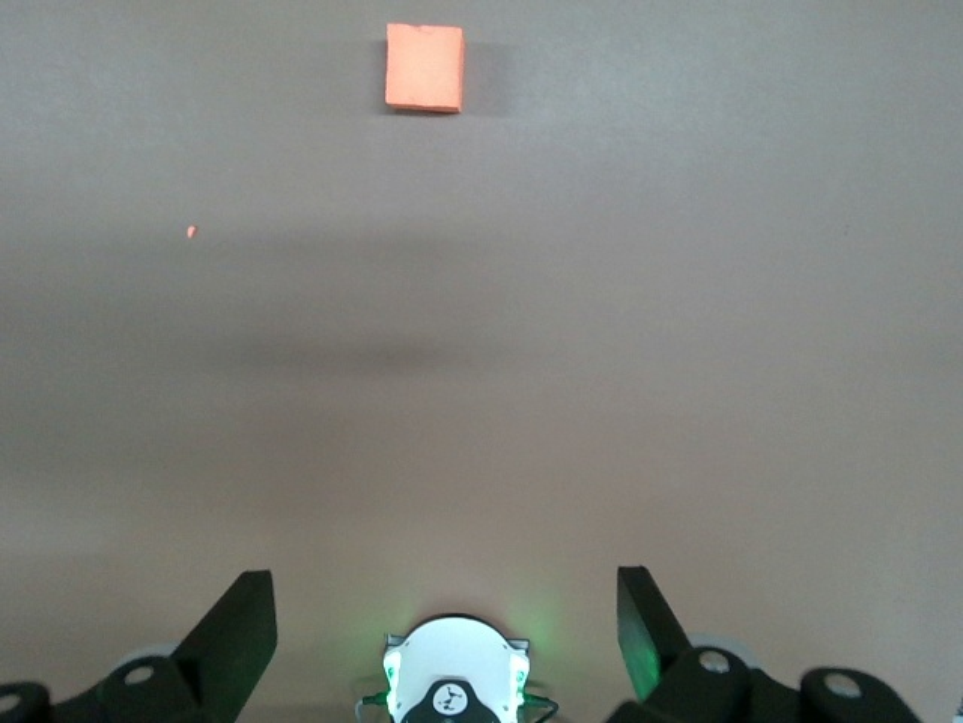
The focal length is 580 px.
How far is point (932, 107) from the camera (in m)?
0.529
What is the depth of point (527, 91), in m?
0.535
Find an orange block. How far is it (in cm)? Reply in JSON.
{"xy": [425, 67], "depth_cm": 49.5}
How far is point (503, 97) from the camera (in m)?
0.537
